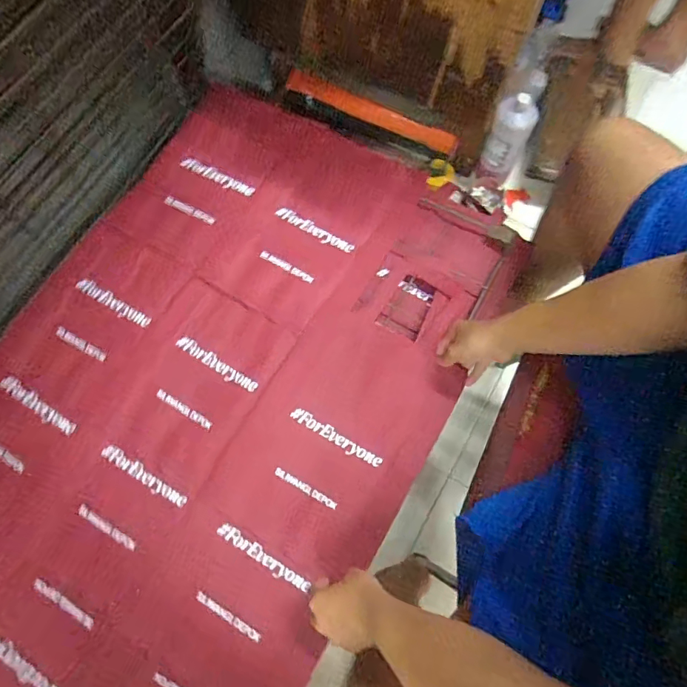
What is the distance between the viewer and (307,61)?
1.04 m

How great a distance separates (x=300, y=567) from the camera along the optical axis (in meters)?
0.63

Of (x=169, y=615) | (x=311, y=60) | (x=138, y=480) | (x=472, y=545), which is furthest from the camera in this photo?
(x=311, y=60)

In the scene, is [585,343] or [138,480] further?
[138,480]

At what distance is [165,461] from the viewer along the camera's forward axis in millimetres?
677

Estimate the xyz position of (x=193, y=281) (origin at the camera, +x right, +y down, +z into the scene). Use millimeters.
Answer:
(-243, -100, 758)

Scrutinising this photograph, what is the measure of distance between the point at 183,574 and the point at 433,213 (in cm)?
66.3

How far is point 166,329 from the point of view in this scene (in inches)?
29.10

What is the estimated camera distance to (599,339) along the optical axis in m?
0.47

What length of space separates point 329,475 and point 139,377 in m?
0.33

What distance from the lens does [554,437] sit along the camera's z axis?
1.632 feet

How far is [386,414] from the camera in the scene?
69.6 cm

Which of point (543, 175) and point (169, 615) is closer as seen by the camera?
point (169, 615)

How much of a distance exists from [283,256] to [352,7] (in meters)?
0.53

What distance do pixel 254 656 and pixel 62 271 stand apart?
2.174ft

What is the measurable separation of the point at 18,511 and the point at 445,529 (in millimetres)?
728

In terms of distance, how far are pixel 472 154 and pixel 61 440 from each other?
1041 mm

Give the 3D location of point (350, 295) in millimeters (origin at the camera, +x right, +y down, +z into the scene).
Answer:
(11, -79, 759)

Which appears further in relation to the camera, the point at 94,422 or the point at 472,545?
the point at 94,422

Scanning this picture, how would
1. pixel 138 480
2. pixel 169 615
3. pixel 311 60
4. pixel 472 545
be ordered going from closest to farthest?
pixel 472 545 → pixel 169 615 → pixel 138 480 → pixel 311 60

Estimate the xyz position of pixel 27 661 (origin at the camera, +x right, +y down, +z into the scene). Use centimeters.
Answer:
(-40.3, 40.6, 59.7)

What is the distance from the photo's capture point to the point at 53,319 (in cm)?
75.5

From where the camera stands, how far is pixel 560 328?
1.623 feet
